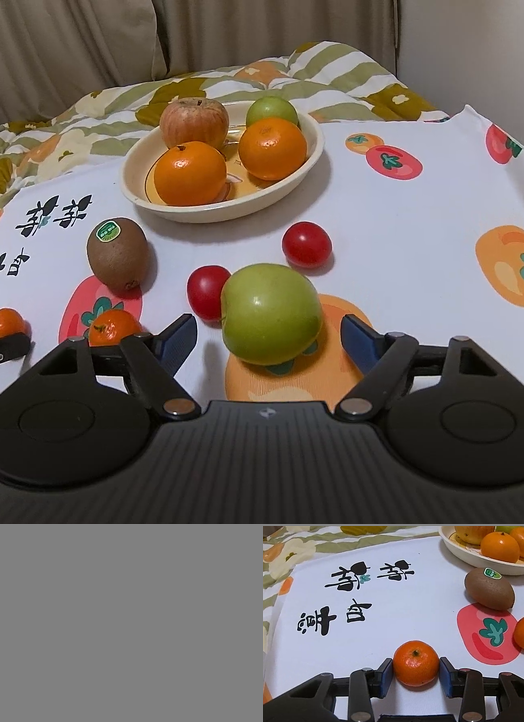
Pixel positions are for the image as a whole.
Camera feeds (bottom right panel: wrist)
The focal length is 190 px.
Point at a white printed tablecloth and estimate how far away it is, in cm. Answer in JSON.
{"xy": [394, 608], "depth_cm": 22.1}
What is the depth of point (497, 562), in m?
0.223
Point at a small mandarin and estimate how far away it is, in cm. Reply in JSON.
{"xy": [415, 663], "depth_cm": 14.0}
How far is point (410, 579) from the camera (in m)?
0.256
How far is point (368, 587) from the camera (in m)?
0.248
